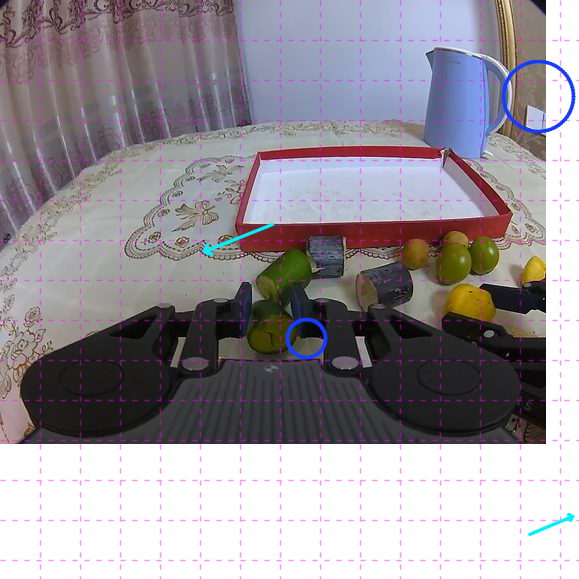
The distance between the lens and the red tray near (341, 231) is 22 cm.
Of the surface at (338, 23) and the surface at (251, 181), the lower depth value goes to the surface at (251, 181).
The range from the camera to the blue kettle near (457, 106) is 36 cm.
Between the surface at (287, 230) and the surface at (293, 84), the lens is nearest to the surface at (287, 230).
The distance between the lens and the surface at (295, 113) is 124 cm.
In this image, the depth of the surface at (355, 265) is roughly 22 cm.
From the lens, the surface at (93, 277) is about 23 cm away.
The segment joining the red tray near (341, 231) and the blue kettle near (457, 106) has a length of 42 cm.
